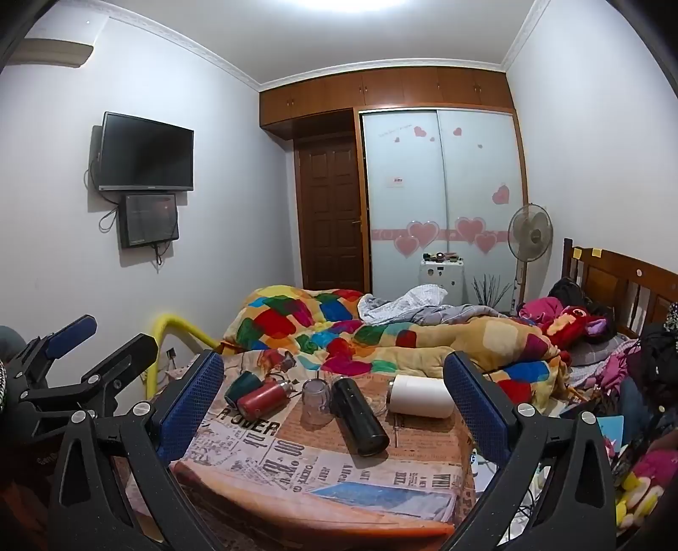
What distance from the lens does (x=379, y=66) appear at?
6.078 ft

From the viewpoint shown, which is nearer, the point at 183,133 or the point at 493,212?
the point at 183,133

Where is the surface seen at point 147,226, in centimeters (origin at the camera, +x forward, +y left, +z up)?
(117.9, 102.2, 30.0)

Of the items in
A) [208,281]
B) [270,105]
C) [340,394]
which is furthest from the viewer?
[270,105]

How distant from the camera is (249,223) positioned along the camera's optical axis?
2346 millimetres

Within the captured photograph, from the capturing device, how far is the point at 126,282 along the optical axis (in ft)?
3.666

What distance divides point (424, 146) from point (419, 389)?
2.193 m

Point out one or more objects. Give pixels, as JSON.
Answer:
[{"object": "wooden headboard", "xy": [627, 284]}]

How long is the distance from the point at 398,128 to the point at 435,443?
2.394 metres

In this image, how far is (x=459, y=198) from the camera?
2.025 meters

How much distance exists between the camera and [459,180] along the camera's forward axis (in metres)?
1.986

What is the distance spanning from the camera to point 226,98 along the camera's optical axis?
1.773m

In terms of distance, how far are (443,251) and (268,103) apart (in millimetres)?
2326

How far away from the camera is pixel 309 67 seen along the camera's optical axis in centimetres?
194.0

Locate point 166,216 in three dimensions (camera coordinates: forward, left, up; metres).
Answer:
(1.312, 0.982, 0.382)

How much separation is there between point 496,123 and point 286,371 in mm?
2561

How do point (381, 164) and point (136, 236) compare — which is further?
point (381, 164)

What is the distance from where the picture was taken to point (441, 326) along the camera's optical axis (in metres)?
0.893
